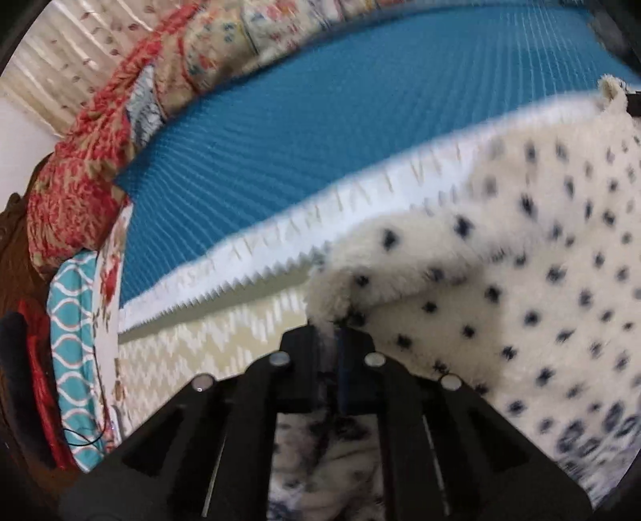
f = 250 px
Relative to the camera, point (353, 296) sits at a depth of 11.5 centimetres.
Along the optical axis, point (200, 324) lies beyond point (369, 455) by 7.7 centimetres.
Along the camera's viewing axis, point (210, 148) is 24.8 centimetres out.
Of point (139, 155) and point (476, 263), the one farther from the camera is point (139, 155).
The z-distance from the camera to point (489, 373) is 7.7 centimetres.
